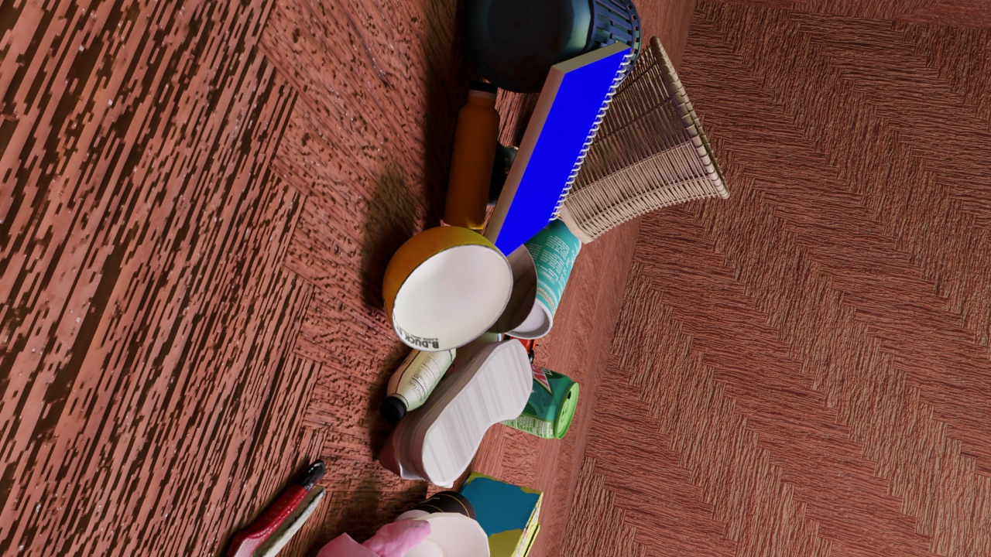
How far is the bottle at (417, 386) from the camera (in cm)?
70.2
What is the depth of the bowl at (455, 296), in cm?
63.9
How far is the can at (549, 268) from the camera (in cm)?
95.7
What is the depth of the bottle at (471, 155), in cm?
71.8
